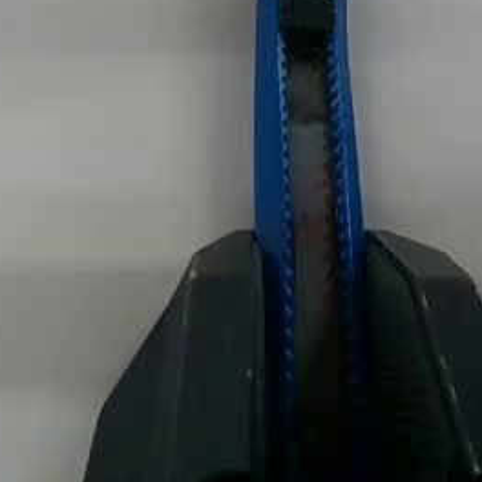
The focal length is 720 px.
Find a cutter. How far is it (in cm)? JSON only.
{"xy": [307, 134], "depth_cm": 10.0}
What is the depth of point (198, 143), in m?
0.112
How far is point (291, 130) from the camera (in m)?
0.101
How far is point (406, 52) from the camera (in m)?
0.120
